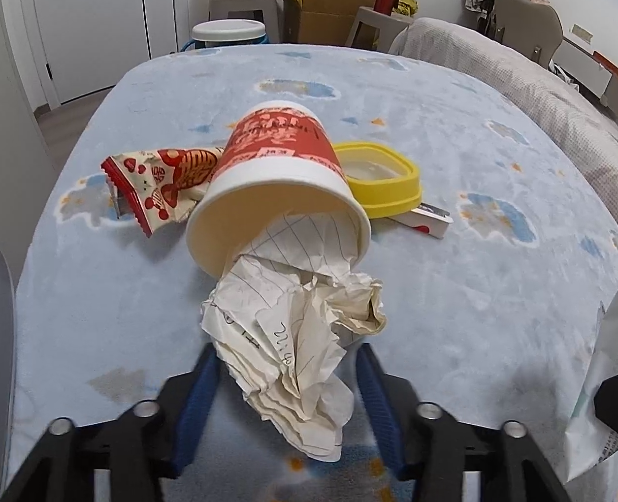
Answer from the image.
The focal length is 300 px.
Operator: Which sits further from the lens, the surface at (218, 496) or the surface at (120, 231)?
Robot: The surface at (120, 231).
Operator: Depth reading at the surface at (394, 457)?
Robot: 63 mm.
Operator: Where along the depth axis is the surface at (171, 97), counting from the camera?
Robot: 272 mm.
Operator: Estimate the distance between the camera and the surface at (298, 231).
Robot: 113 mm.
